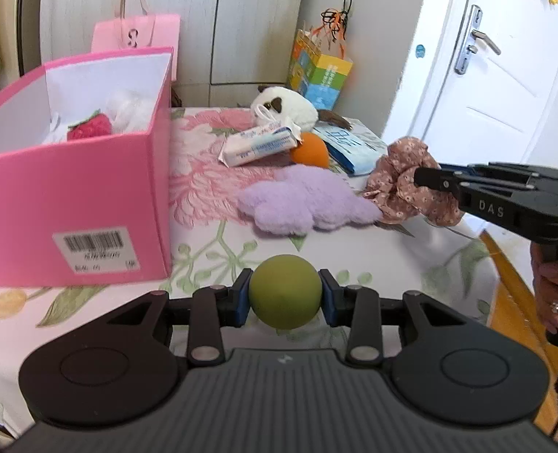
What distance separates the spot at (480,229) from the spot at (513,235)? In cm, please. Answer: 20.9
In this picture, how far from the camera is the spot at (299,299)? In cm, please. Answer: 11.2
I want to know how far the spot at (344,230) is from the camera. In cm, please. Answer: 24.4
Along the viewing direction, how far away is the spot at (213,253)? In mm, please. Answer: 199
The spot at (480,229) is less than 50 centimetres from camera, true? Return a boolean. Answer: False
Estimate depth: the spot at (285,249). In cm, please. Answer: 21.5
